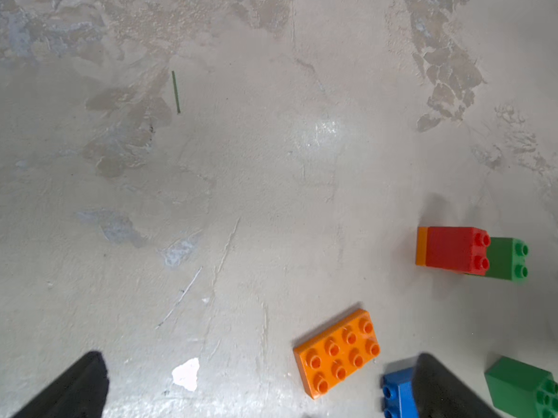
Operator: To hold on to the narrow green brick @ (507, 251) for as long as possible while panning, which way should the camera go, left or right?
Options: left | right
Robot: right
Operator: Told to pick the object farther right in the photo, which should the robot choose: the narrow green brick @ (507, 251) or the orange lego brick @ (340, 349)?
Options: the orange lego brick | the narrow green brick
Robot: the narrow green brick
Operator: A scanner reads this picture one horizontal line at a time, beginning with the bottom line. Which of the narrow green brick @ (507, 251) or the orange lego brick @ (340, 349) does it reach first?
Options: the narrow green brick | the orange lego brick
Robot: the orange lego brick
